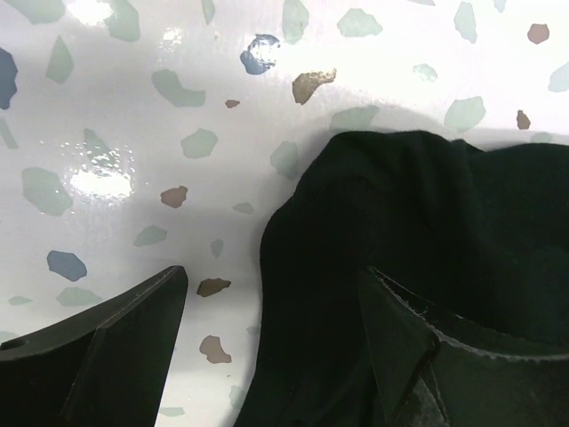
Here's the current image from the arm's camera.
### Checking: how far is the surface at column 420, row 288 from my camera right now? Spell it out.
Seventeen centimetres.

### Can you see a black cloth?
Yep.

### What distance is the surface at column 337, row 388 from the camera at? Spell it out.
Seventeen centimetres.

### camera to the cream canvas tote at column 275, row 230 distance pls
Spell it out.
Cream canvas tote not visible.

